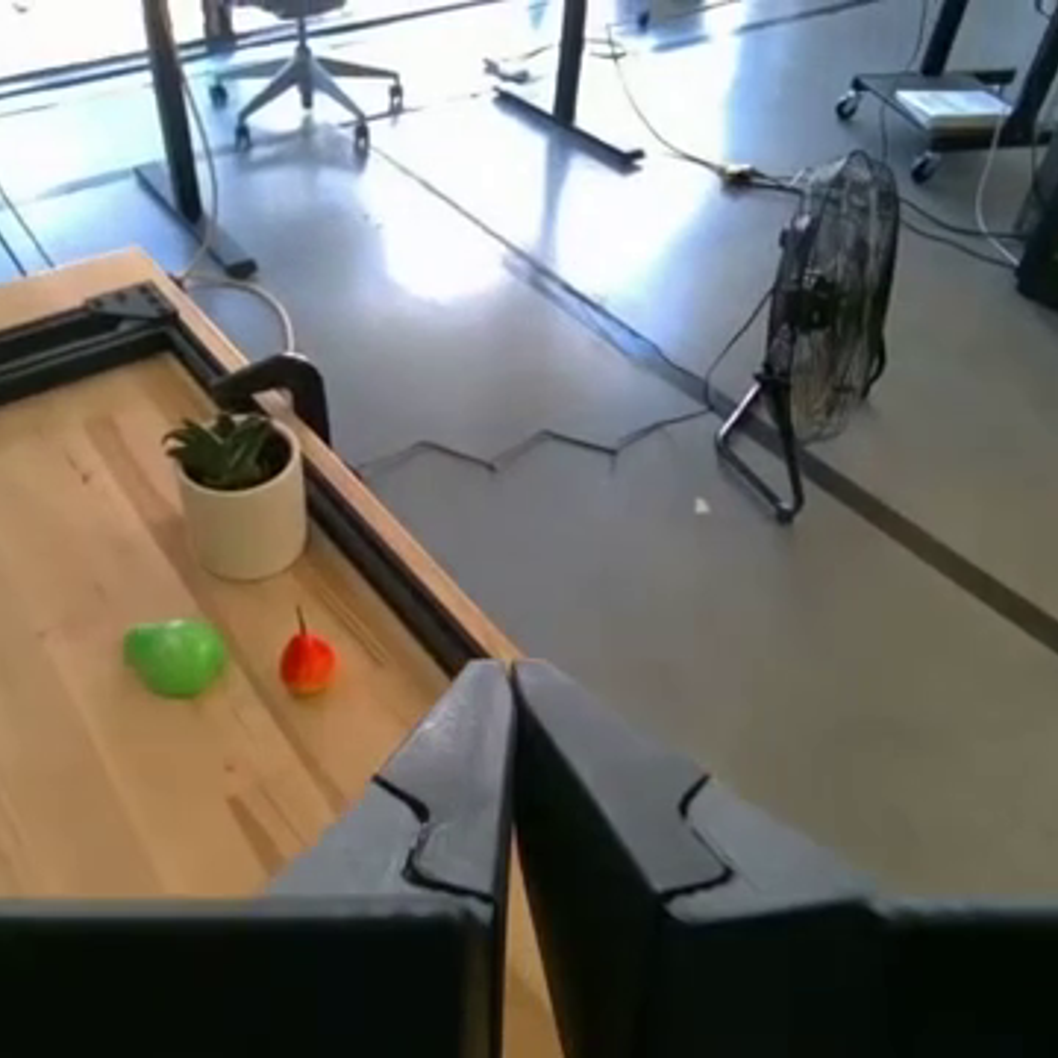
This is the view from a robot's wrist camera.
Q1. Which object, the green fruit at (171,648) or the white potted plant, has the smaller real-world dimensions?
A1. The green fruit

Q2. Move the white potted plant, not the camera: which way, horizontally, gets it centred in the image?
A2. Right

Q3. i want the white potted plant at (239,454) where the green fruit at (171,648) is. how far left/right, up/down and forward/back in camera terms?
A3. Left by 3.2 cm, down by 11.2 cm and back by 3.2 cm

